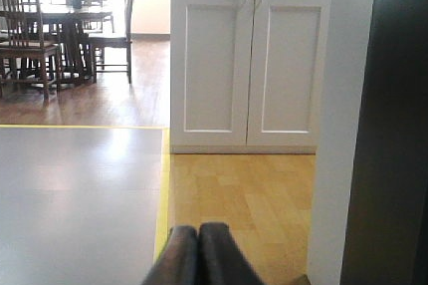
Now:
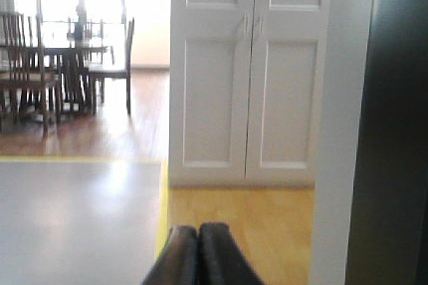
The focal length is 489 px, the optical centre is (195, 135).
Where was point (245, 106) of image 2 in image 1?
[246, 73]
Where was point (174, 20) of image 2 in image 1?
out of view
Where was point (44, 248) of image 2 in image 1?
[47, 213]
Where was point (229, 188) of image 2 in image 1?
[230, 156]
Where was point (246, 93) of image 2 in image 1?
[247, 60]
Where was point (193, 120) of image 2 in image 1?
[194, 87]
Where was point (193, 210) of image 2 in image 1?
[194, 175]
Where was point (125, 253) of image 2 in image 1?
[128, 218]
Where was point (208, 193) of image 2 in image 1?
[209, 161]
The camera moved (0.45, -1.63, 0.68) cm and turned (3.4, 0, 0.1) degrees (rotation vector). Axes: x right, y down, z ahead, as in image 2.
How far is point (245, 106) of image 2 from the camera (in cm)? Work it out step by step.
Same point in image 1: (246, 73)
Lens distortion: small
Without the rotation = (246, 73) rotated by (-3.4, 0, -0.1) degrees = (246, 102)
Disparity in y = 102 - 106 = -4 px, too small to triangulate
Depth by eye ≈ 260.6 cm
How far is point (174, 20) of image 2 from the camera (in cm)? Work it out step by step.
Same point in image 1: out of view, so can't triangulate
Depth by eye ≈ 249.2 cm
